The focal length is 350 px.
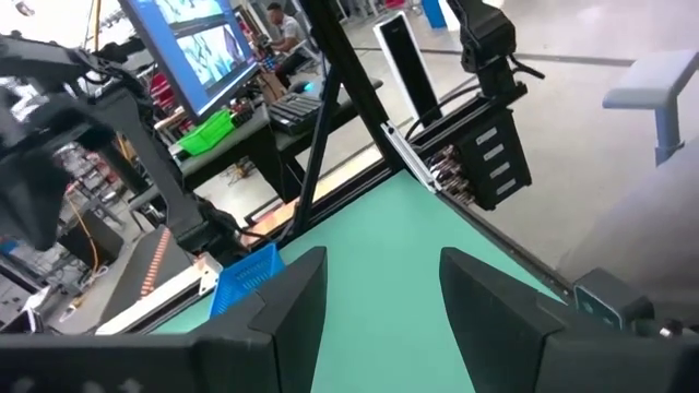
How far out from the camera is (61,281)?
12.062 ft

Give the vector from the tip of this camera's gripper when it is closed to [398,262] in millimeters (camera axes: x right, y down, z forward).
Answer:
(51, 66, 371)

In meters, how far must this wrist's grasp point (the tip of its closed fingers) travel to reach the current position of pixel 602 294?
0.247

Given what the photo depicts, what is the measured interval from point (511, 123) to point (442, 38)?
433.1cm

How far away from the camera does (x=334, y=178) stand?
75.7cm

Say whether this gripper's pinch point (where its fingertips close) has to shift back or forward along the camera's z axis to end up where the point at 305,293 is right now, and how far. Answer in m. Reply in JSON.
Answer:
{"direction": "back", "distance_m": 0.035}

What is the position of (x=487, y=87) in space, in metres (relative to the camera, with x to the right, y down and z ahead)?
(0.260, -0.216, 0.679)

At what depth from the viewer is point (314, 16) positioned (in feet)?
1.720

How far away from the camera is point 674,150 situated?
63.6cm

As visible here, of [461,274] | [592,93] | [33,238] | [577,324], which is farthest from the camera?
[592,93]

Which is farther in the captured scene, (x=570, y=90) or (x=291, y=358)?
(x=570, y=90)

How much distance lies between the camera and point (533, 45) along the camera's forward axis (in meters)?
3.094

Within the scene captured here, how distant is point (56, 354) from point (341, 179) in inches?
27.90

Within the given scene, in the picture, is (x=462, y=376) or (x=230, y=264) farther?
(x=230, y=264)

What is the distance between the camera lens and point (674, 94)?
56.1 cm

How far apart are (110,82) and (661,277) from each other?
92.4 centimetres

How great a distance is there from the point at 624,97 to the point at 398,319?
0.560 m

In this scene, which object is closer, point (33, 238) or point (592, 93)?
point (33, 238)

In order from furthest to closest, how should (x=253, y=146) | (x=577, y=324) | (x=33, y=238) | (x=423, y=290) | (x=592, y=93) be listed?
(x=592, y=93) → (x=253, y=146) → (x=423, y=290) → (x=33, y=238) → (x=577, y=324)

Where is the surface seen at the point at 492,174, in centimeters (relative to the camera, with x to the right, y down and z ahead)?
(28.4, -5.3, 72.0)

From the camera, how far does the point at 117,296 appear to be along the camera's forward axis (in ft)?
9.842

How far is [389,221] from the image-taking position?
1.846 ft

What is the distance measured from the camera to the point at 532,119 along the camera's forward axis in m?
2.240

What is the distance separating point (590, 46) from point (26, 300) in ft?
19.160

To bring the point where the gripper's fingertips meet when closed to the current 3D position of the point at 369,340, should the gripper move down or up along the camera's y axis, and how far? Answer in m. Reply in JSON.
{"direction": "down", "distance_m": 0.143}

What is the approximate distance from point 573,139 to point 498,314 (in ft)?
7.256

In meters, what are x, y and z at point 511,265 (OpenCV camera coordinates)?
(0.175, 0.072, 0.388)
